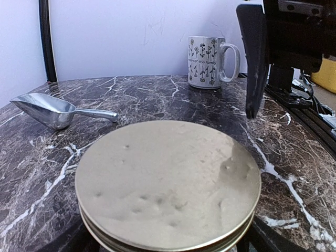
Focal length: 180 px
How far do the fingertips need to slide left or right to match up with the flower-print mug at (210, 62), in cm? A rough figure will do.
10 centimeters right.
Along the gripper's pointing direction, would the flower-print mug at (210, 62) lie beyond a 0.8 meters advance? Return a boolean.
False
